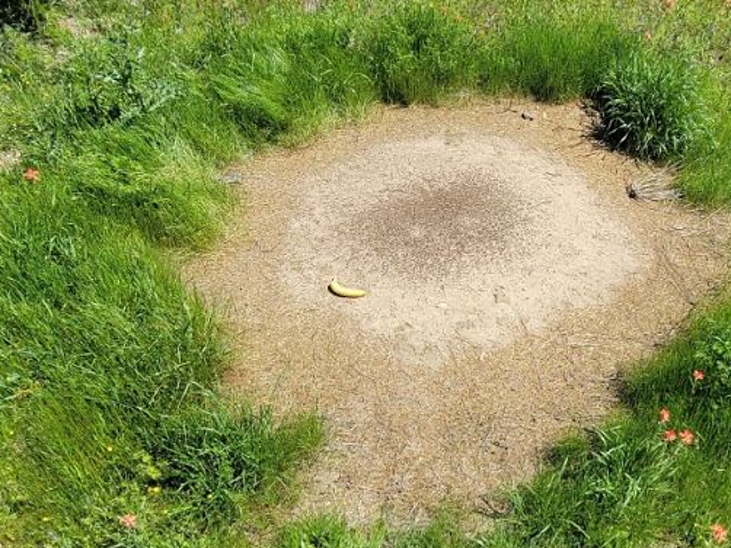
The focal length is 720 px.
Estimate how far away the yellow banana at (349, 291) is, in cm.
406.6
